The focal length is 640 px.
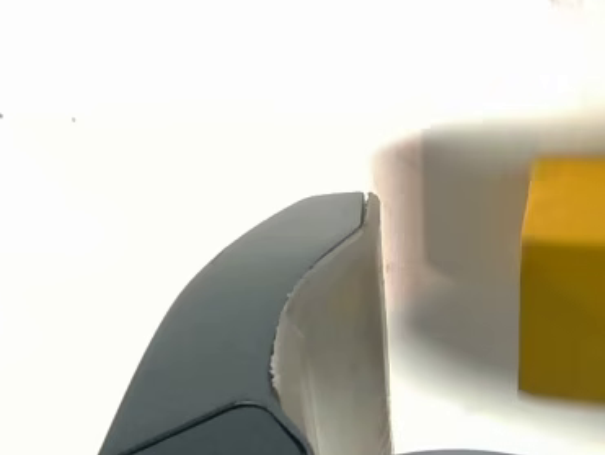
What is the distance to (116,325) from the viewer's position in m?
0.236

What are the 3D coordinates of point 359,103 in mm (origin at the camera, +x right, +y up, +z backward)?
(15, 31, -164)

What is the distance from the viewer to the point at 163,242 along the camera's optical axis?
206mm

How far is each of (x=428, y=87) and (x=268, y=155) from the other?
1.95 inches

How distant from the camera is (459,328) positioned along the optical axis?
187 mm

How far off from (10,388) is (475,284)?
0.690ft

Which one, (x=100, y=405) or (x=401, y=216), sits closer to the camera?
(x=401, y=216)

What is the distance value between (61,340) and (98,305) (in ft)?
0.100

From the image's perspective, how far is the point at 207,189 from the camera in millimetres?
194

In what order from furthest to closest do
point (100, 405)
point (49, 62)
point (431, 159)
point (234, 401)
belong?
1. point (100, 405)
2. point (49, 62)
3. point (431, 159)
4. point (234, 401)

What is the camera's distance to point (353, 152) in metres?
0.171

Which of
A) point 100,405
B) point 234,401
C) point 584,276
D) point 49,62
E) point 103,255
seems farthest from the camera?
point 100,405

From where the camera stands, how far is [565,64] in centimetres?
14.1

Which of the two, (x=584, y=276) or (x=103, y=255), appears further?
(x=103, y=255)

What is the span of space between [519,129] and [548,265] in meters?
0.049

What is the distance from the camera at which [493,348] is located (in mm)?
187

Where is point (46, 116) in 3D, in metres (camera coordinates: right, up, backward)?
(-0.076, 0.033, -0.202)

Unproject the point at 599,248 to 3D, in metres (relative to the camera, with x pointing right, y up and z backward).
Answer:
(0.053, -0.004, -0.109)

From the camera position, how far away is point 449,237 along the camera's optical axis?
0.173 m

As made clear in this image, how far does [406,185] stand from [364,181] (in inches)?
0.46

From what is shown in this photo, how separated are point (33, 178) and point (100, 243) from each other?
2.9 cm

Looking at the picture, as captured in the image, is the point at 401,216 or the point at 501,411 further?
the point at 501,411

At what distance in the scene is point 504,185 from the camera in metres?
0.160
